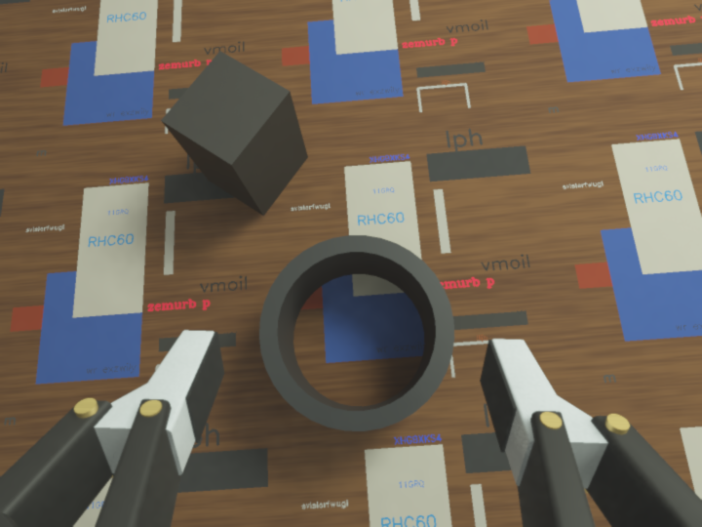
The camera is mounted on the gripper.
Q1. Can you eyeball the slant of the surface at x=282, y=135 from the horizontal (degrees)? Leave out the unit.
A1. 90

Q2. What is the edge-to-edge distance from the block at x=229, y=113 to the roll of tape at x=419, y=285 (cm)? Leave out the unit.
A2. 5.0

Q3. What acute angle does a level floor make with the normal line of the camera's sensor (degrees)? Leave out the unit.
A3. 75

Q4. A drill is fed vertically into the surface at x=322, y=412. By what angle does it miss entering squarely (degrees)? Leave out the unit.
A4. 0

